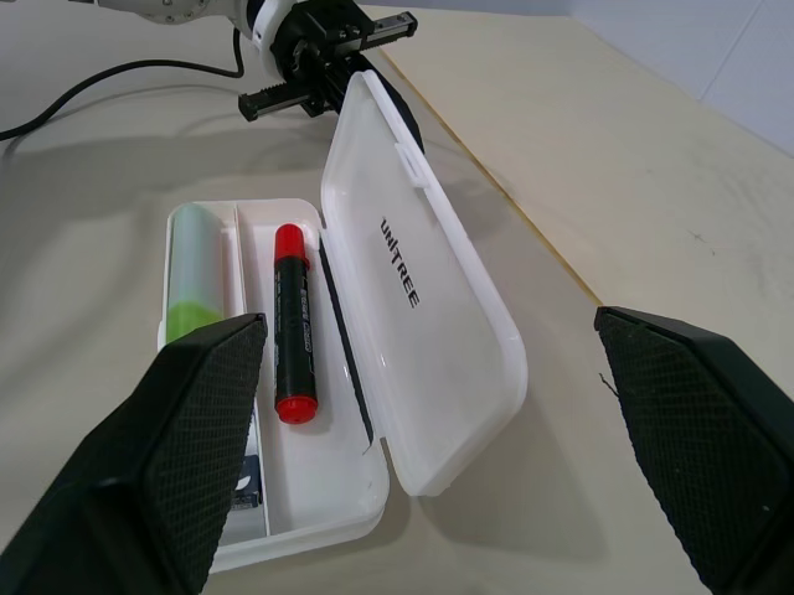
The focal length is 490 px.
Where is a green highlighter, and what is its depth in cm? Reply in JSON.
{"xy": [196, 267], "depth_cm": 22.9}
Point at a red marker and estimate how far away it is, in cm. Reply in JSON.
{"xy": [295, 396], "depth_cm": 19.8}
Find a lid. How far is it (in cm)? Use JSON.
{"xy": [439, 353], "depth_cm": 16.7}
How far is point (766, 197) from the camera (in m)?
0.442
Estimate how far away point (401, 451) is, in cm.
18.7
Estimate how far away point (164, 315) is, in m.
0.216
